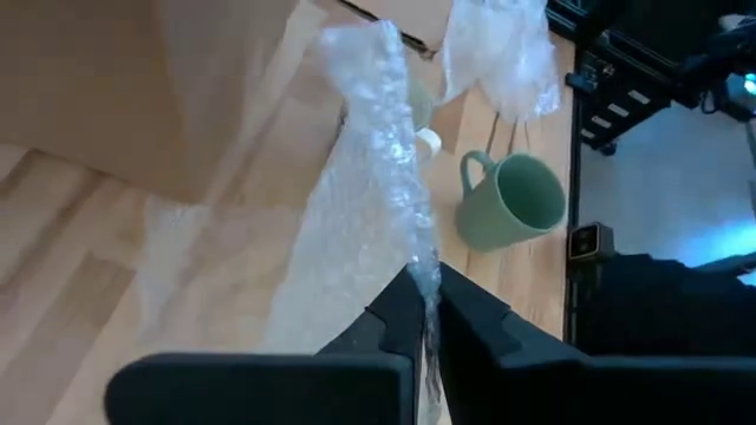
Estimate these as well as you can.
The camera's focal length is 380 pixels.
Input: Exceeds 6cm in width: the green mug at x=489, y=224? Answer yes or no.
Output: Yes
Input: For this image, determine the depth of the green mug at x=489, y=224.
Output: Approximately 409mm.
